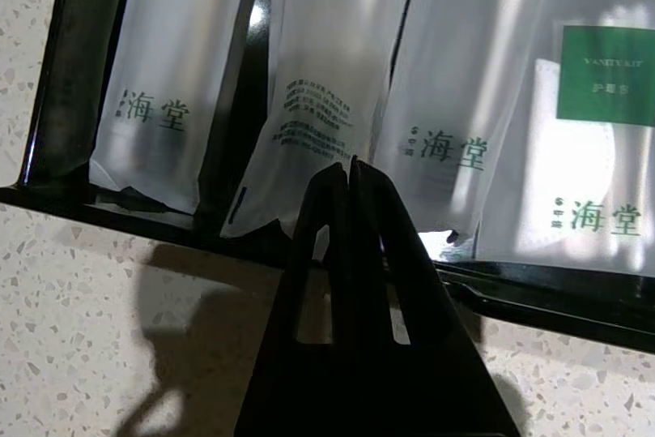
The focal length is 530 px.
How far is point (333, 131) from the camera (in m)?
0.147
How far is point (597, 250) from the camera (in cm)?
15.3
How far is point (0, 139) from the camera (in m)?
0.197
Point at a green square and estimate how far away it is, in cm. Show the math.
Position in the image: (612, 57)
Endpoints: (607, 121), (615, 27)
Apparent size = √((615 - 607)² + (121 - 27)²) = 94 px
True size ≈ 2.8 cm
Distance = focal length · true size / apparent size = 530 · 2.8 / 94 = 15.8 cm
